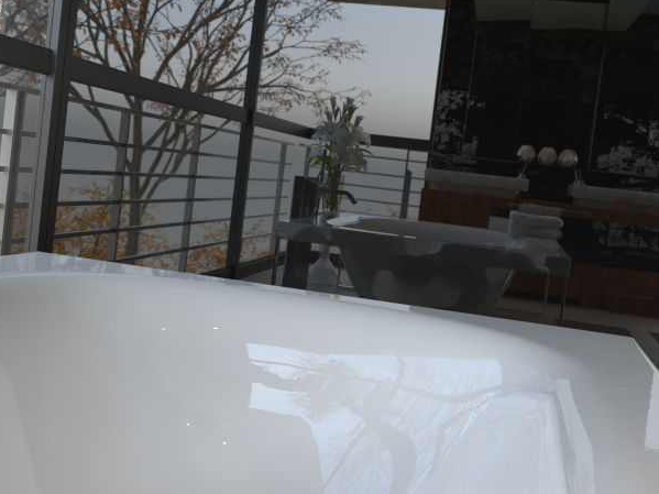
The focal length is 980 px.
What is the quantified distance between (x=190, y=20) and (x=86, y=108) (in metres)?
0.50

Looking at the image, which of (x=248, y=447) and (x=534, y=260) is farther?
(x=534, y=260)

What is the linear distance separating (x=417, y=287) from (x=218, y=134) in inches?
33.9

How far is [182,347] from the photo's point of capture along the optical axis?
76.6 inches

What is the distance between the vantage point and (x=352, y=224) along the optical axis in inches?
130

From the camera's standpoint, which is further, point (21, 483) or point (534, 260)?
point (534, 260)

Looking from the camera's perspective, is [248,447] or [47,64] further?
[47,64]

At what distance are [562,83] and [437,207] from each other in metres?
0.56

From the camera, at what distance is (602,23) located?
3106 millimetres

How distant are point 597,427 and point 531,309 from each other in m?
2.03

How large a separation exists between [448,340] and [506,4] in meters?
1.65

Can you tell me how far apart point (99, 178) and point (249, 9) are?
2.64 ft

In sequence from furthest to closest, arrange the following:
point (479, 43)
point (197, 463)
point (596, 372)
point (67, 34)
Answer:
1. point (67, 34)
2. point (479, 43)
3. point (197, 463)
4. point (596, 372)

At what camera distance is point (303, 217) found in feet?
10.9

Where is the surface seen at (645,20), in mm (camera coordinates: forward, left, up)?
(3081, -985, 709)

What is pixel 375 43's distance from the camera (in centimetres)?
324

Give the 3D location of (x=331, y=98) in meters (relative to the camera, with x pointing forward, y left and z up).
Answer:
(3.28, -0.01, 0.50)

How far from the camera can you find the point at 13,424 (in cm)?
168

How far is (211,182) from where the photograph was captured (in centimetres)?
337

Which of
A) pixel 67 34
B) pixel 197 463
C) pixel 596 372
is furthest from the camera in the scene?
pixel 67 34

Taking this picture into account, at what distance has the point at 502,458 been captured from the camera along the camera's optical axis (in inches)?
61.3

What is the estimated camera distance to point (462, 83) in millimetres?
3196

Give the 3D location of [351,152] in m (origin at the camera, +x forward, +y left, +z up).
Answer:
(3.28, -0.07, 0.32)
